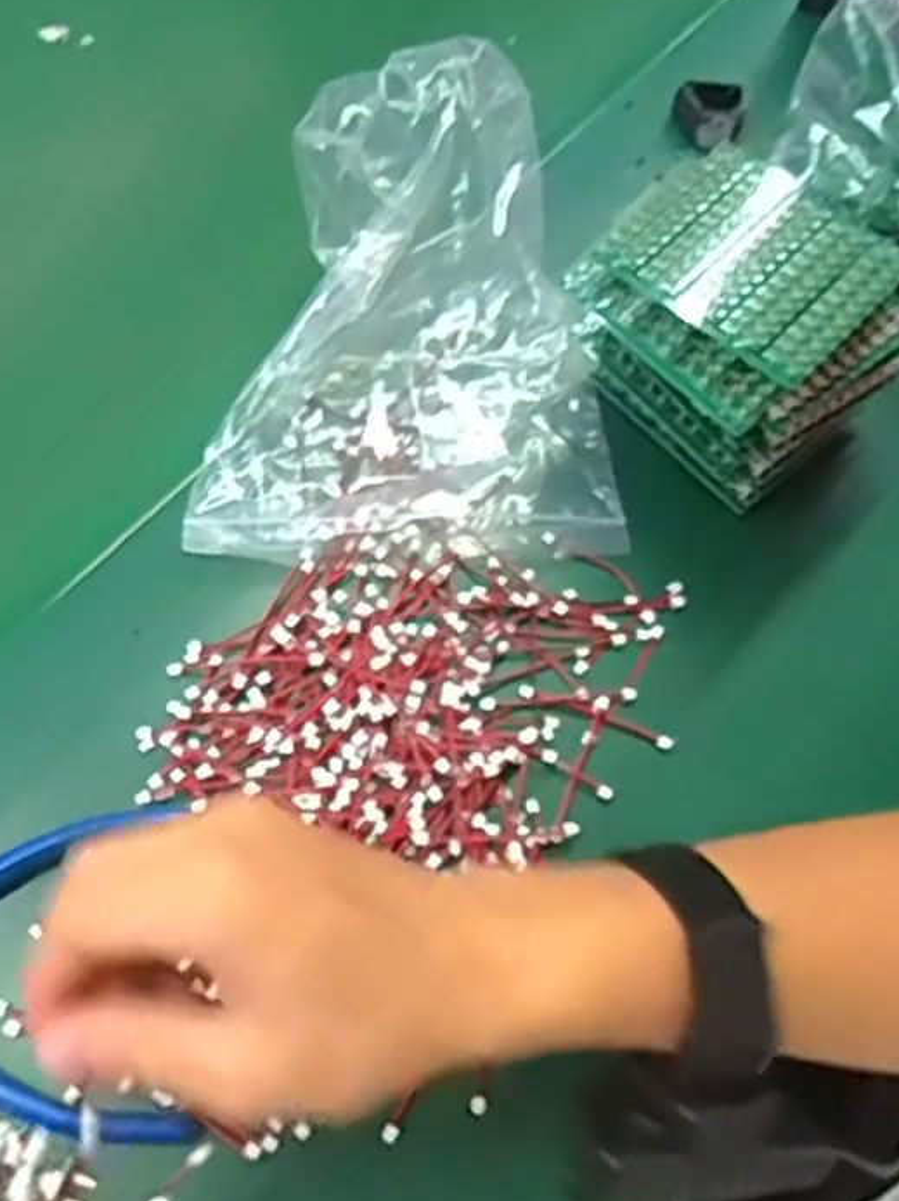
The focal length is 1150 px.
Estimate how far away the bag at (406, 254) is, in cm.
47.0
